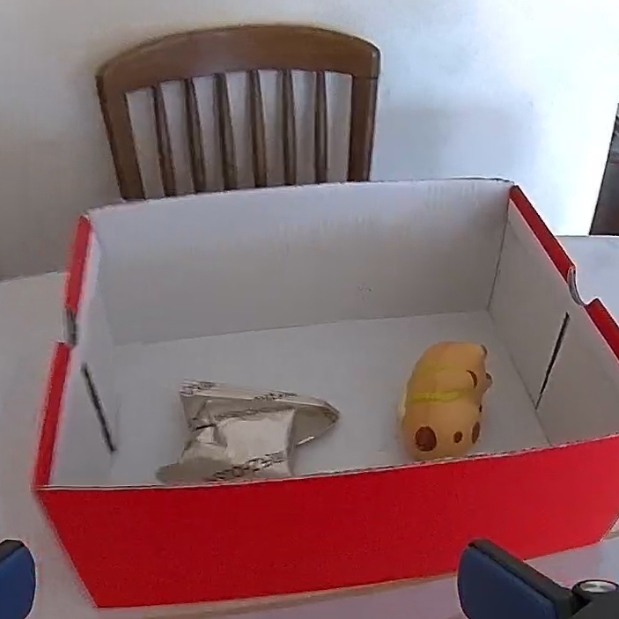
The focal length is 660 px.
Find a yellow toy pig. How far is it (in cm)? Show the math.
Pixel: (445, 401)
Edge pixels: (403, 393), (482, 409)
Apparent span = √((482 − 403)² + (409 − 393)²) = 81 px
Physical span ≈ 4.5 cm
Depth = focal length × physical span ÷ apparent span = 660 × 4.5 ÷ 81 = 36.7 cm
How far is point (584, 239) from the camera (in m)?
0.523
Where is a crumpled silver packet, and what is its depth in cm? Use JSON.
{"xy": [246, 432], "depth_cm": 34.0}
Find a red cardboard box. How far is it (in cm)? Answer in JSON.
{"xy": [343, 534], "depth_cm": 27.2}
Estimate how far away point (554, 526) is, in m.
0.294
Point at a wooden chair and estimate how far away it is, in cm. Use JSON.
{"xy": [240, 48], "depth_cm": 92.5}
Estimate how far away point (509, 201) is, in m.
0.385
